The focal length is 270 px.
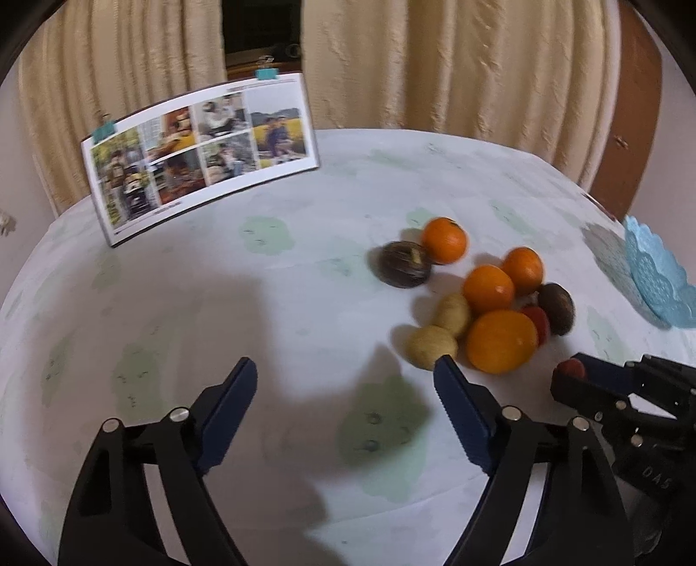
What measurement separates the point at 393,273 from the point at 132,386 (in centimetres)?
19.8

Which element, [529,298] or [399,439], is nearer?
[399,439]

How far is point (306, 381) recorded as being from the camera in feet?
0.464

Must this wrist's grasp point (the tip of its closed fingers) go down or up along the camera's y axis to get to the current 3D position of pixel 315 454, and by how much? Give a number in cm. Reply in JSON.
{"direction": "down", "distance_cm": 4.8}

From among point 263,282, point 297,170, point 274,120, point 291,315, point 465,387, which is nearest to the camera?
point 465,387

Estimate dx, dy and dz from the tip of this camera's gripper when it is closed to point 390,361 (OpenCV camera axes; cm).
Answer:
(2.7, 0.8, 2.0)

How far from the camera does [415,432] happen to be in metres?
0.121

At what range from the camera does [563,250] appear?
234 millimetres

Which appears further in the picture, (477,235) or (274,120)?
(274,120)

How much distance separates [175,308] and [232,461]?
0.397 ft

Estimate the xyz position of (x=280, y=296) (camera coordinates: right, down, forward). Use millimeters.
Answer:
(-45, 7, 184)

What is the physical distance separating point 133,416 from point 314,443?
0.117 meters

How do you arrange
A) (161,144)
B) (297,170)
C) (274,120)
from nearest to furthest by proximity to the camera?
(161,144) → (274,120) → (297,170)

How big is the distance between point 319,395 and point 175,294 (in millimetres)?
140

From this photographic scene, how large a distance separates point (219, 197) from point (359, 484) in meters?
0.317

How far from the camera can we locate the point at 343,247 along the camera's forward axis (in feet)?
0.728

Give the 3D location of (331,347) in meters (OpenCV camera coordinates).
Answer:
(-0.008, 0.036, 0.157)

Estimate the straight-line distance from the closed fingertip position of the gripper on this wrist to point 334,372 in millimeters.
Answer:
21

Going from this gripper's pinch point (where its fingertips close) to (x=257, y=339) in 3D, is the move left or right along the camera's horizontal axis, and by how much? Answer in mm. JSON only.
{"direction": "left", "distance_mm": 54}

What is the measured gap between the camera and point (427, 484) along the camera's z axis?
3.97 inches

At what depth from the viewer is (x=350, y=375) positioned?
0.473ft

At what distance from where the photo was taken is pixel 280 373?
5.66 inches

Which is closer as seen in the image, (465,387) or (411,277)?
(465,387)

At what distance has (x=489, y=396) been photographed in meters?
0.078

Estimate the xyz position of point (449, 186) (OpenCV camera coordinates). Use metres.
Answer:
(0.135, -0.130, 0.311)

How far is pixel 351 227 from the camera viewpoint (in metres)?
0.242

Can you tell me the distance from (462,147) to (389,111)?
8.05 inches
